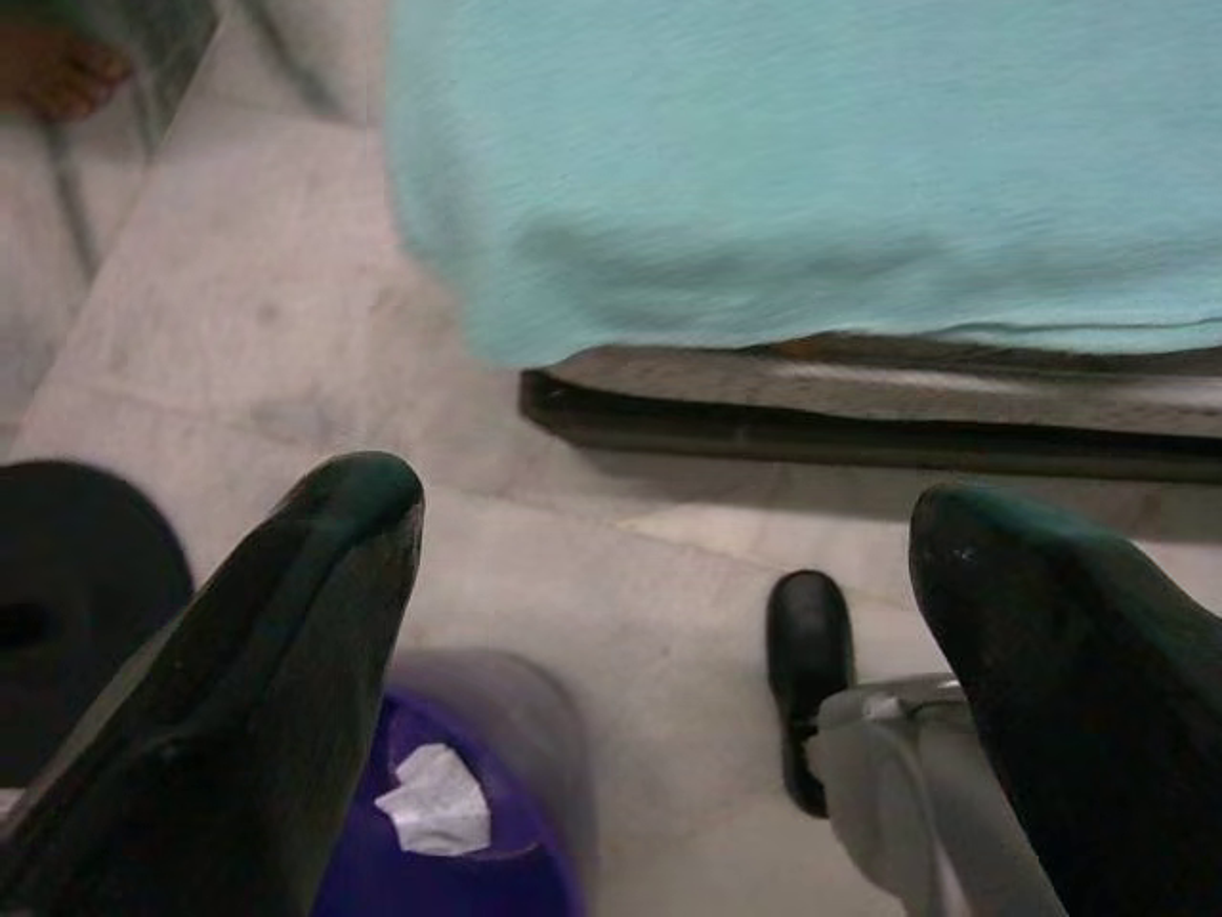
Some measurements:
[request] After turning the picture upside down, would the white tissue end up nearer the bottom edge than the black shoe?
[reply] no
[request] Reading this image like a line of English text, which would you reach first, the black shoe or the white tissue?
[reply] the white tissue
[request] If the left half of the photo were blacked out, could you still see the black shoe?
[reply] yes
